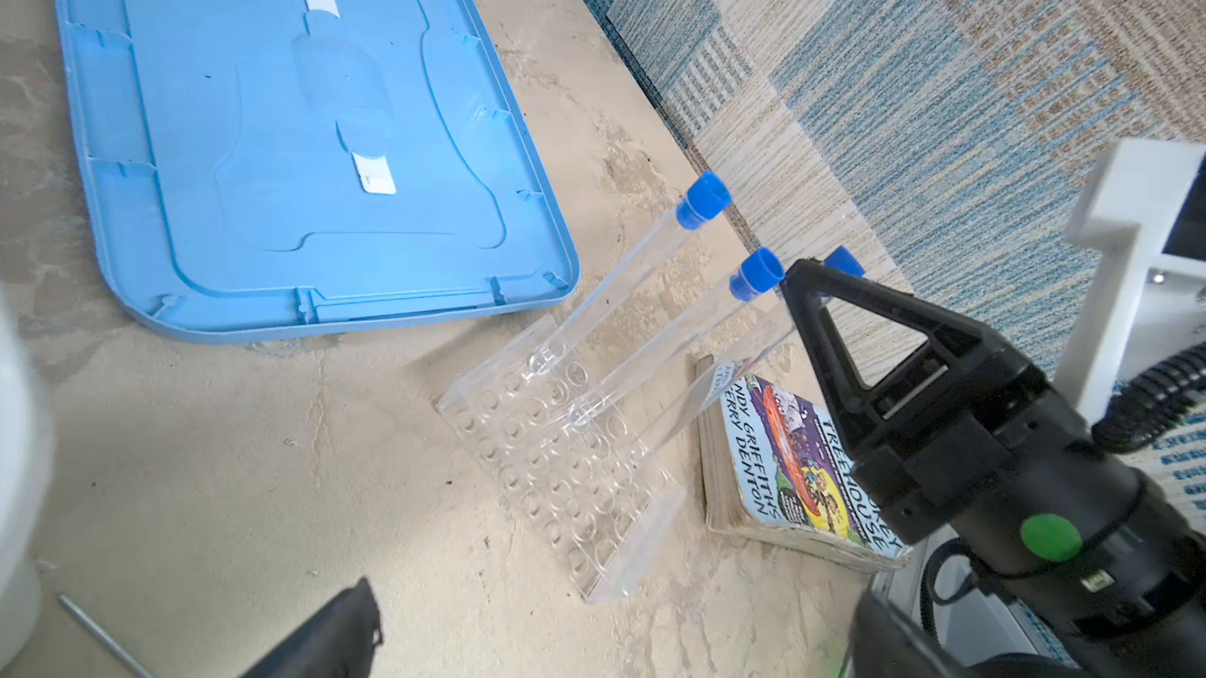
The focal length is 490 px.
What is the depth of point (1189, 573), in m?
0.153
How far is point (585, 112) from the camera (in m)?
0.476
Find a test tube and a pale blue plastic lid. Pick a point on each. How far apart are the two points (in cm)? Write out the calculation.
Test tube: at (706, 199), depth: about 20.4 cm
Pale blue plastic lid: at (287, 78), depth: about 29.0 cm
Gap across the image: about 25.0 cm
Depth gap = 29.0 - 20.4 = 8.6 cm
Straight-line distance = sqrt(gap across the image^2 + depth gap^2) = sqrt(25.0^2 + 8.6^2) = 26.4 cm
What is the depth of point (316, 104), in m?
0.294
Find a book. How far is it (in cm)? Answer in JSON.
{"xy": [782, 493], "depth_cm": 35.5}
